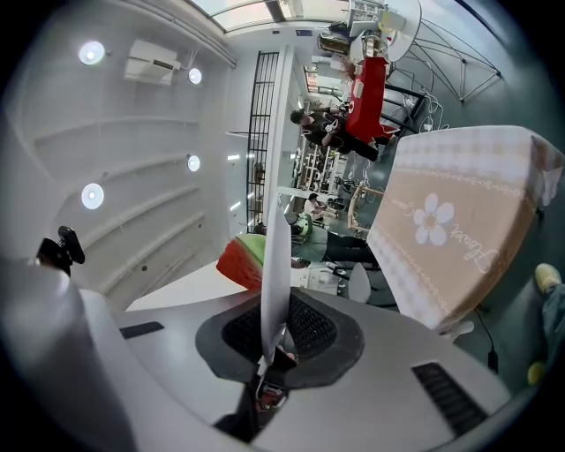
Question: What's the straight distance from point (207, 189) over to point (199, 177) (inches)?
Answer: around 27.2 inches

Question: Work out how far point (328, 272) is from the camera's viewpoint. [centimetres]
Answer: around 250.4 centimetres

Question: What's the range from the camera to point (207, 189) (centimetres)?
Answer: around 582.7 centimetres

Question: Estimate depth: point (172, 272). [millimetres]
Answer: around 4891 millimetres

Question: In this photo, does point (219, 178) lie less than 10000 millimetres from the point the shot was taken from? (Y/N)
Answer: Y

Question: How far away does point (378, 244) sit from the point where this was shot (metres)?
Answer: around 0.623 metres

